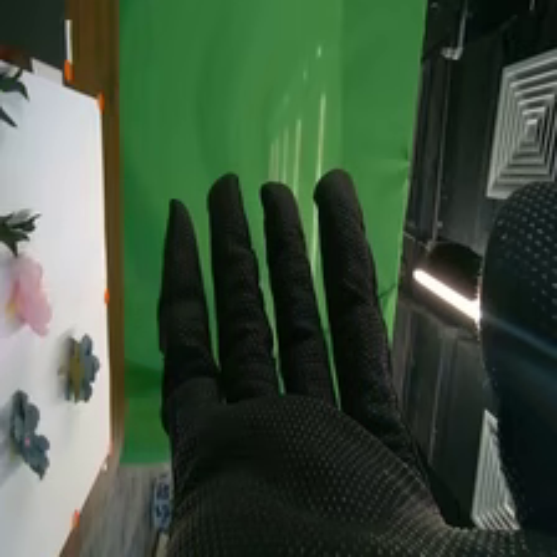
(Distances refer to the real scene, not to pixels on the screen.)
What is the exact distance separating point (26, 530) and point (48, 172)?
20.2cm

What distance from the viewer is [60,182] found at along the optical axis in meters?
0.318

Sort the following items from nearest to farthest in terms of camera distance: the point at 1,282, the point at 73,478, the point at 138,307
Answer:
the point at 1,282, the point at 73,478, the point at 138,307

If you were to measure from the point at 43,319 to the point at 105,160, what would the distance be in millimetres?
200

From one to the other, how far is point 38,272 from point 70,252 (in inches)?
2.48

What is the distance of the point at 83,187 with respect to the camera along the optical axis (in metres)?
0.362

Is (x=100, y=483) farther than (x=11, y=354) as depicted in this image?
Yes

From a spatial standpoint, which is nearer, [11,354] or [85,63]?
[11,354]

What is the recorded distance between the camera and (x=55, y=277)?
1.018ft

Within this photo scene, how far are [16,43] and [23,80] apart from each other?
0.018 m

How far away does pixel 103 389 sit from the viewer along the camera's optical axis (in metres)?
0.425

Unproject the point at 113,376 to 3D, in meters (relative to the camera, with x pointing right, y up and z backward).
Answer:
(-0.277, -0.093, -0.460)

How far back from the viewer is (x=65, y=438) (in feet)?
1.085

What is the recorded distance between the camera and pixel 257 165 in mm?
564

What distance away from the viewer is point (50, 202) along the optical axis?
0.301m

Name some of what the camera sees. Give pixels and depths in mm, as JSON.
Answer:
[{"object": "blue-grey flower", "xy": [26, 433], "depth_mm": 261}, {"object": "pink flower", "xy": [26, 297], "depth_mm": 262}]

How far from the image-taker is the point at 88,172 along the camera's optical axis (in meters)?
0.374

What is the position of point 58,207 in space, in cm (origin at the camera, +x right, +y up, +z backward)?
(-25.0, 4.3, -31.3)
